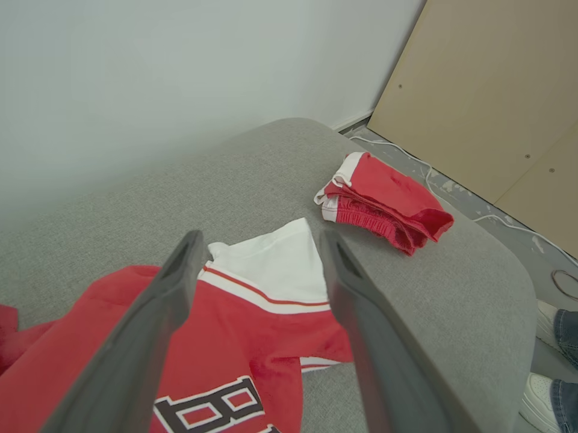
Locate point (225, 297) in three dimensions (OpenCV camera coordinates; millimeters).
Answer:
(-56, 72, 256)

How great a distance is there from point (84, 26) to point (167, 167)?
0.640 feet

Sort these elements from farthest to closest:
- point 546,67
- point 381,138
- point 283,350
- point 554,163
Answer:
point 381,138
point 554,163
point 546,67
point 283,350

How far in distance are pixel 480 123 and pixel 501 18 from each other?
0.314m

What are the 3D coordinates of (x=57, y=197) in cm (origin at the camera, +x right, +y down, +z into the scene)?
(-36.3, -2.9, 41.9)

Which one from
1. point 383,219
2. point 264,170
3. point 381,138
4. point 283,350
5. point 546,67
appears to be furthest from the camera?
point 381,138

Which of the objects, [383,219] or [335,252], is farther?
[383,219]

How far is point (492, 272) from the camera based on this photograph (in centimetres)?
42.0

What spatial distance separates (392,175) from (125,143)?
427mm

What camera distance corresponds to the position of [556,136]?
0.933 m

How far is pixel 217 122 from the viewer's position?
60.0cm

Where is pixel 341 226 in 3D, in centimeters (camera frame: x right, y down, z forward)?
(6.6, 1.2, 38.3)

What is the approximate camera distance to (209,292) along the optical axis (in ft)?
0.832

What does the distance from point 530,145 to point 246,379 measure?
1160 mm

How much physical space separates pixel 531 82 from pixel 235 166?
99.7 cm

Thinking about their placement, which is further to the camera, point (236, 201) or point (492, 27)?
point (492, 27)

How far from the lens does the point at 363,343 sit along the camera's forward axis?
0.230 ft

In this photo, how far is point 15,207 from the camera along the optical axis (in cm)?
37.7

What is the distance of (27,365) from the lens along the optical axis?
0.556ft

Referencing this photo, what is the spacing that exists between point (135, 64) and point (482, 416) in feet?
1.908

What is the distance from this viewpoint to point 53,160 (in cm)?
38.2

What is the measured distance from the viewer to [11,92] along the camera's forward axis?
0.296 m

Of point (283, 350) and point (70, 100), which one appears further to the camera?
point (70, 100)
